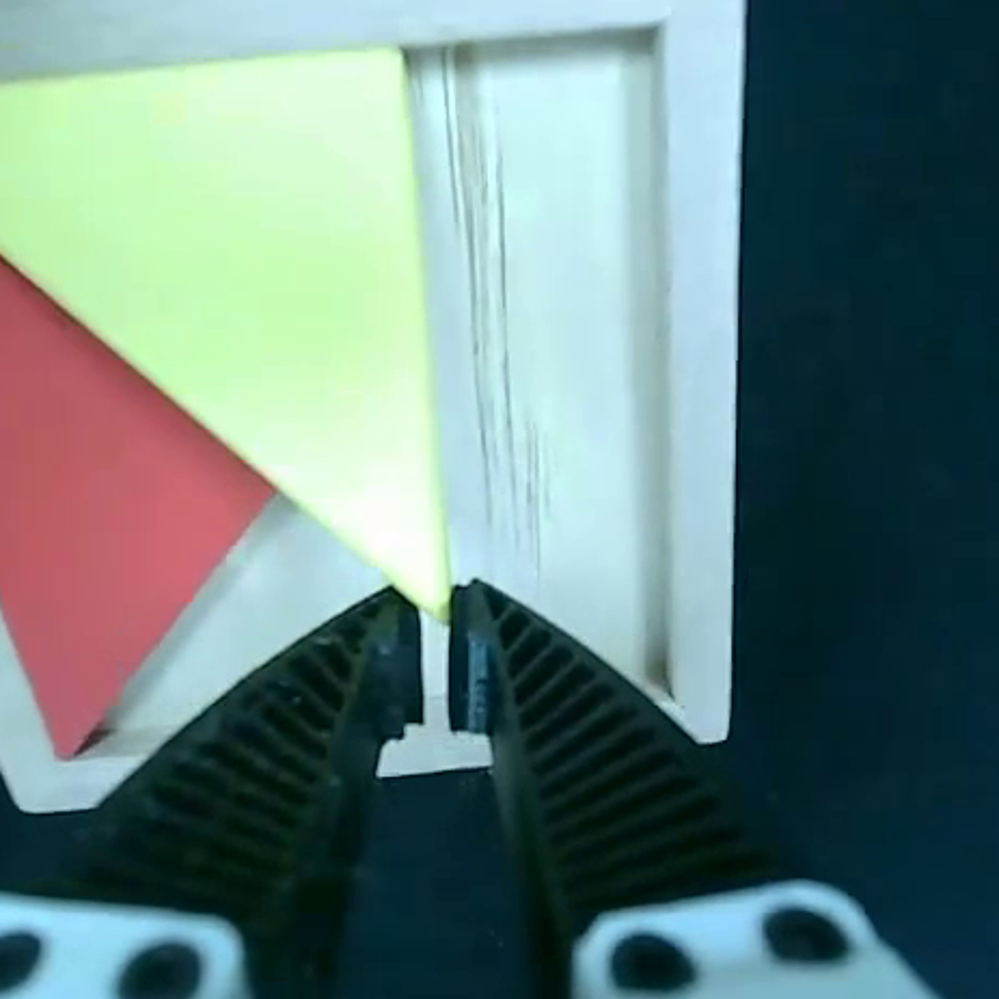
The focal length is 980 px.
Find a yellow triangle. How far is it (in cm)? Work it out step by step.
Position in the image: (216, 212)
Edge pixels: (134, 363), (394, 53)
Apparent size = sqrt((394 - 134)^2 + (363 - 53)^2) = 405 px
Actual size: about 5.5 cm
Depth = focal length * actual size / apparent size = 980 * 5.5 / 405 = 13.3 cm
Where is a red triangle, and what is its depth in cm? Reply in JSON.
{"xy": [102, 503], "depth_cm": 15.2}
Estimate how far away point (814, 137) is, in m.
0.145
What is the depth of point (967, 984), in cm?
23.0
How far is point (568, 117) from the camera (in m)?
0.141
